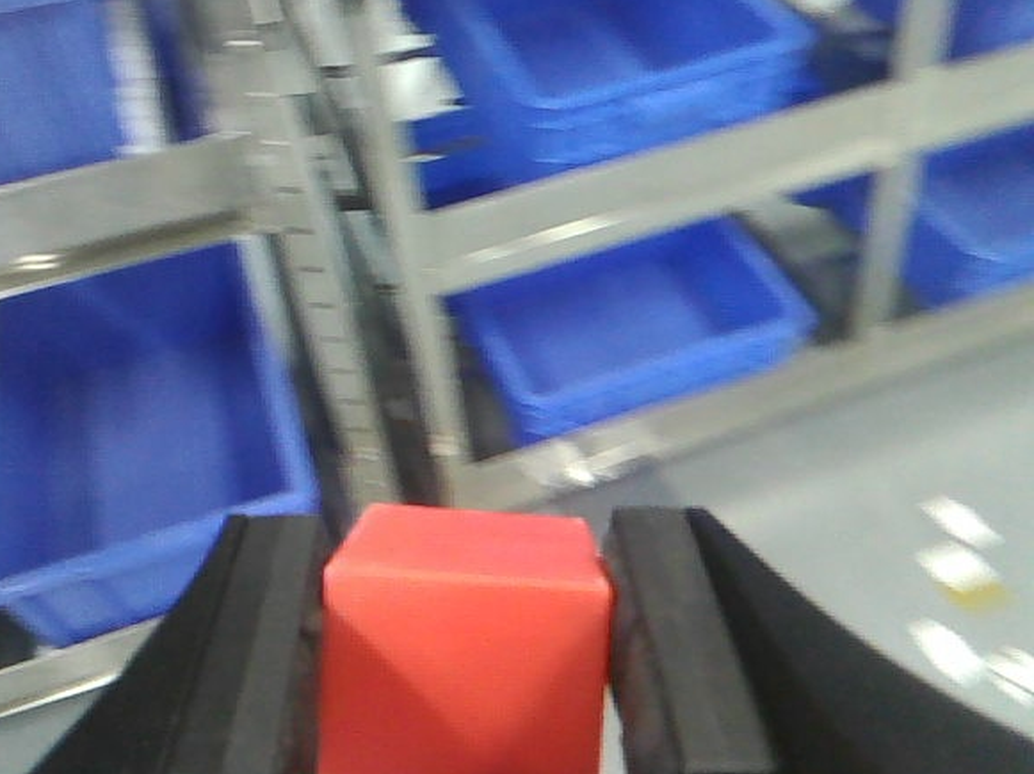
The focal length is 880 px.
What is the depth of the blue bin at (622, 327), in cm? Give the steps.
Physical size ≈ 43.4 cm
Edge pixels: (490, 370), (783, 277)
Size in pixels = √((783 - 490)² + (370 - 277)²) = 307 px
Depth = focal length × physical size / size in pixels = 880 × 43.4 / 307 = 124.4 cm
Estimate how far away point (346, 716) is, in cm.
10.7
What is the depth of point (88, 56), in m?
0.666
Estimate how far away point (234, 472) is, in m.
1.208
